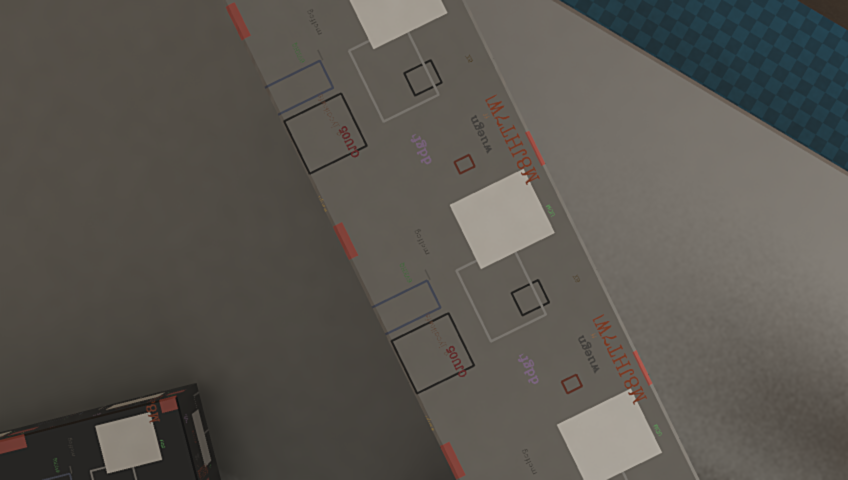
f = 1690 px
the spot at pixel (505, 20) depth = 0.711 m
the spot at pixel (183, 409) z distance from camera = 0.662 m
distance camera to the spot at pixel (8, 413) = 0.712 m
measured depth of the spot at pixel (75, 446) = 0.654 m
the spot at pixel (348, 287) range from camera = 0.712 m
